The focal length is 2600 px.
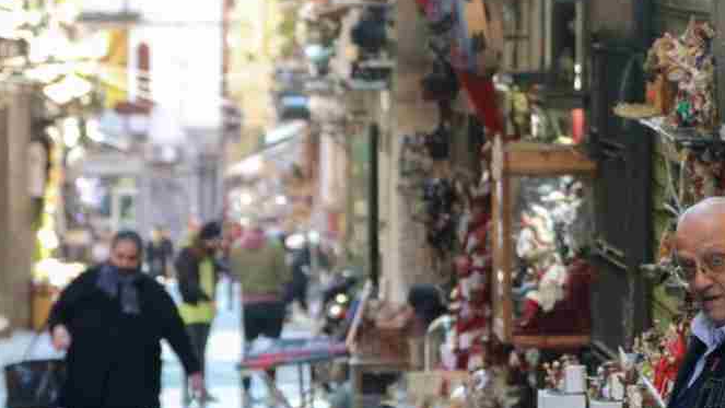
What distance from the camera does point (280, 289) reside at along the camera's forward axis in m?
24.6

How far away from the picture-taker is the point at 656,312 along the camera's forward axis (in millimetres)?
12214

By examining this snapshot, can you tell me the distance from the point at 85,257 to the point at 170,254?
4.42 meters

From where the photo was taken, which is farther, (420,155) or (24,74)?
(24,74)

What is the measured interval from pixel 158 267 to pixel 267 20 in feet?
42.8

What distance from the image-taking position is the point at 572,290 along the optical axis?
13177 millimetres

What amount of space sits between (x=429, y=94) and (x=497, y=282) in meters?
8.99

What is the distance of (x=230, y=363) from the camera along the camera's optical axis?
103ft

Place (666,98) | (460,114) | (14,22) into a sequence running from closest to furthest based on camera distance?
(666,98)
(460,114)
(14,22)

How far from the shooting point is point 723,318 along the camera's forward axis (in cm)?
681

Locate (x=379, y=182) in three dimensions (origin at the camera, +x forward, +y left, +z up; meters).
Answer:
(30.14, -0.20, 0.25)

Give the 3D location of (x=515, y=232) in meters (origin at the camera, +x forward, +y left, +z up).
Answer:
(13.40, -0.79, -0.15)

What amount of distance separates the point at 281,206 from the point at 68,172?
10.8m

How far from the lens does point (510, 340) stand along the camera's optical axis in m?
13.2

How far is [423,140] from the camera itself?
78.0ft

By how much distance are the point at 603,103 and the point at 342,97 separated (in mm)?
23099

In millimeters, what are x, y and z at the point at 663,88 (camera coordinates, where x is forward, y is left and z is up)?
(10707, -1242, 480)

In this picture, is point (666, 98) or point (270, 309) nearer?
point (666, 98)

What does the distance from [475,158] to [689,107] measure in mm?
10943

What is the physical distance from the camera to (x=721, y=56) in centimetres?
1004

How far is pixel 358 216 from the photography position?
36.0 m

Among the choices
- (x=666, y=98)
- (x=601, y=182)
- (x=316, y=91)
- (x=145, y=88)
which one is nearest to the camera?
(x=666, y=98)

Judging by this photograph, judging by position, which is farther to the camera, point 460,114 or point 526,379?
point 460,114
